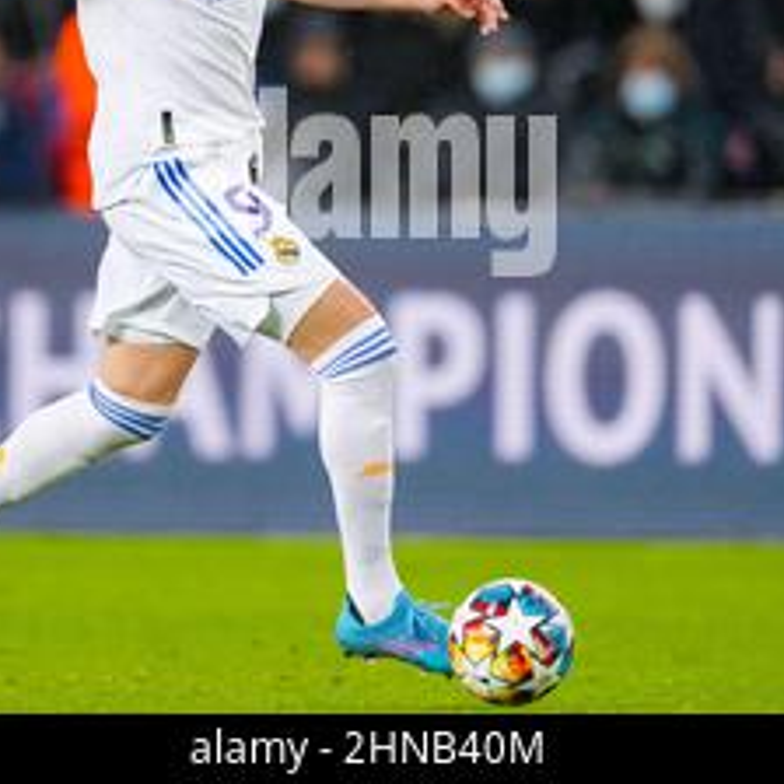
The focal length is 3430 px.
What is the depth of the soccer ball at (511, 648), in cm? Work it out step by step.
Edge pixels: (511, 577), (511, 705)
True span ≈ 30.3 cm
Span in the image = 705 - 577 = 128 px
Distance = focal length × true span / span in the image = 3430 × 30.3 / 128 = 811.9 cm
